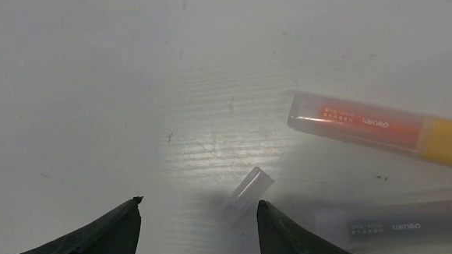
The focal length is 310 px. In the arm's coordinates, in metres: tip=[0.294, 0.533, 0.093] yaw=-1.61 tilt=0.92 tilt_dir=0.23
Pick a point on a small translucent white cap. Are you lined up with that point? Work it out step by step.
Small translucent white cap: at (243, 199)
Spot straight below the gripper: (232, 198)
Error right in the image ≈ 0.007 m
Error up in the image ≈ -0.001 m
Image right, in the arm's axes = (cos(yaw), sin(yaw)) = (cos(-1.61), sin(-1.61)) = (-0.039, -0.999)
Image up, in the arm's axes = (-sin(yaw), cos(yaw)) = (0.999, -0.039)
Move = error right × image right + error up × image up = 0.007 × (-0.039, -0.999) + (-0.001) × (0.999, -0.039) = (-0.001, -0.007) m
Target = tip + move = (0.294, 0.533) + (-0.001, -0.007) = (0.293, 0.526) m
Distance to move = √((-0.001)² + (-0.007)²) = 0.007 m
Lined up (within 0.02 m)? 0.007 < 0.02, so yes
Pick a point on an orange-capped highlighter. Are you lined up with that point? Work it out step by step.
Orange-capped highlighter: at (421, 136)
Spot straight below the gripper: (232, 198)
Error right in the image ≈ 0.111 m
Error up in the image ≈ 0.039 m
Image right, in the arm's axes = (cos(yaw), sin(yaw)) = (cos(-1.61), sin(-1.61)) = (-0.039, -0.999)
Image up, in the arm's axes = (-sin(yaw), cos(yaw)) = (0.999, -0.039)
Move = error right × image right + error up × image up = 0.111 × (-0.039, -0.999) + 0.039 × (0.999, -0.039) = (0.035, -0.112) m
Target = tip + move = (0.294, 0.533) + (0.035, -0.112) = (0.329, 0.421) m
Distance to move = √(0.035² + (-0.112)²) = 0.117 m
Lined up (within 0.02 m)? 0.117 ≥ 0.02, so no
